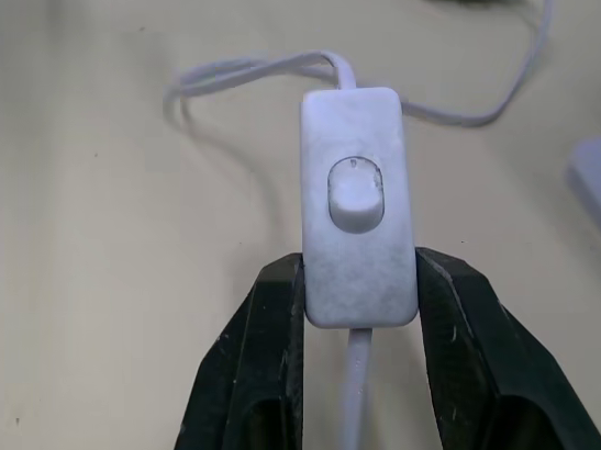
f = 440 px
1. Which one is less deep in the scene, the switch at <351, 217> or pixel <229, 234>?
switch at <351, 217>
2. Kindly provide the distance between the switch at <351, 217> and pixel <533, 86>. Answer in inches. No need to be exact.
9
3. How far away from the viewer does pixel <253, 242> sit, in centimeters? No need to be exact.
16
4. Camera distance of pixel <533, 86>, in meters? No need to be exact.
0.25
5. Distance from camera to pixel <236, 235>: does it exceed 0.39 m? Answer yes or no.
no
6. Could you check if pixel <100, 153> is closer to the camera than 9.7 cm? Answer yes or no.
no
